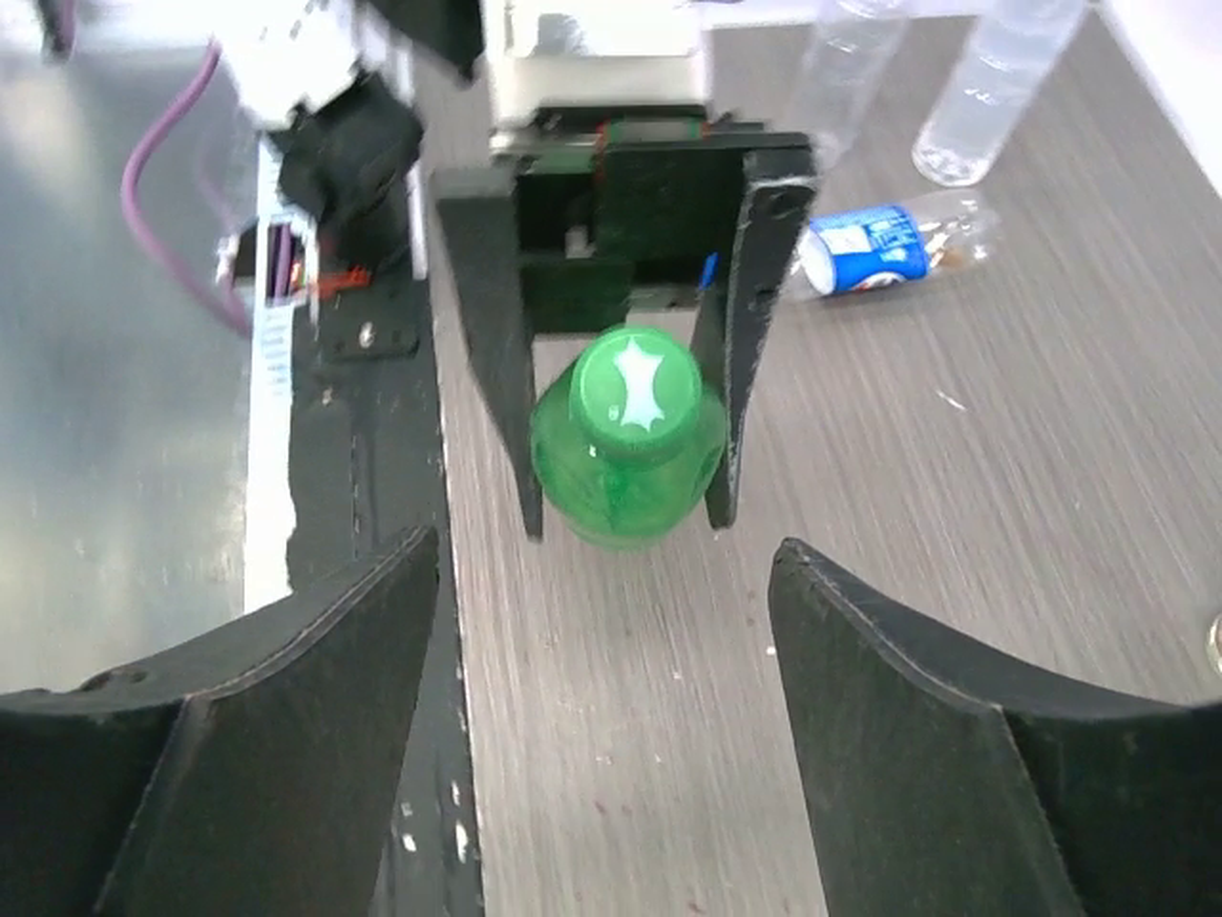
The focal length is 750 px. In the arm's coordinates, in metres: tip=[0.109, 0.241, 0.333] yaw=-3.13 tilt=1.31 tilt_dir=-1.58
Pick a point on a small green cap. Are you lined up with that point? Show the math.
Small green cap: pixel (638, 390)
Spot straight below the gripper: (565, 719)
Gap right in the picture ≈ 0.008 m
Gap up in the picture ≈ 0.035 m
Picture right, in the arm's axes = (cos(yaw), sin(yaw)) = (cos(-3.13), sin(-3.13)) = (-1.000, -0.012)
Picture up, in the arm's axes = (-sin(yaw), cos(yaw)) = (0.012, -1.000)
Move = gap right × picture right + gap up × picture up = 0.008 × (-1.000, -0.012) + 0.035 × (0.012, -1.000) = (-0.008, -0.035) m
Goal = tip + move = (0.109, 0.241) + (-0.008, -0.035) = (0.101, 0.206) m
Distance to move = √((-0.008)² + (-0.035)²) = 0.036 m
Lined up (within 0.02 m)? 0.036 ≥ 0.02, so no
